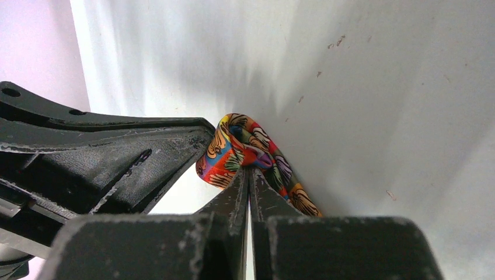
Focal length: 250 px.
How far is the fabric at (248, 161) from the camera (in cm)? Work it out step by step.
Actual span ≈ 5.9 cm
Edge pixels: (211, 140), (307, 194)
Apparent span = √((307 − 211)² + (194 − 140)²) = 110 px
Depth = focal length × actual span ÷ apparent span = 250 × 5.9 ÷ 110 = 13.4 cm
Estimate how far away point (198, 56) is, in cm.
17.4
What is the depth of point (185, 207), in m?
0.259
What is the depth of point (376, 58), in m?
0.091
